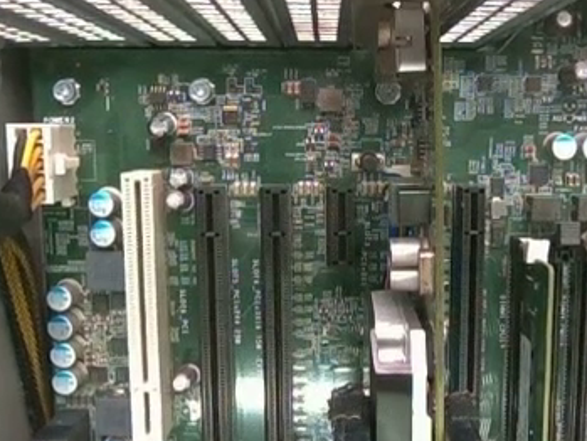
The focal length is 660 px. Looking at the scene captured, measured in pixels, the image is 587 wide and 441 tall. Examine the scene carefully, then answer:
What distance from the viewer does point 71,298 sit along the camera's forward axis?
0.704ft

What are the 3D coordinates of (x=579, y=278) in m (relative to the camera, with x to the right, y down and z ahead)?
(0.094, 0.019, 0.209)

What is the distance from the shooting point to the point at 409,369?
0.445 ft

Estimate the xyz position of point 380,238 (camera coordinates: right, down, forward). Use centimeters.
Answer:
(2.9, 0.6, 21.4)

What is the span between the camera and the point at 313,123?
21.1 centimetres

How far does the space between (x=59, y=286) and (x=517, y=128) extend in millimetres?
153

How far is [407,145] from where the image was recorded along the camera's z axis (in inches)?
8.26

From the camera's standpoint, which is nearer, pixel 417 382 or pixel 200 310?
pixel 417 382

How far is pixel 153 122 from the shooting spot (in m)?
0.21

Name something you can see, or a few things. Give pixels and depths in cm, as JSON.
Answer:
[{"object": "gpu", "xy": [397, 387], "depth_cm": 13.4}, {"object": "board", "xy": [280, 103], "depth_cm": 21.1}]

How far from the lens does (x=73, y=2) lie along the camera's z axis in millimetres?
139

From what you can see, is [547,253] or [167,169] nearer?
[547,253]

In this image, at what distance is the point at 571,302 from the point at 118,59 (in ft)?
0.54

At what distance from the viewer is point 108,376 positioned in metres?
0.22

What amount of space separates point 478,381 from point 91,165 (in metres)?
0.14

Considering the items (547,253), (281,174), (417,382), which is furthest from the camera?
(281,174)

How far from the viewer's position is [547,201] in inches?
8.07

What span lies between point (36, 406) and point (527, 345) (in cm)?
15.9
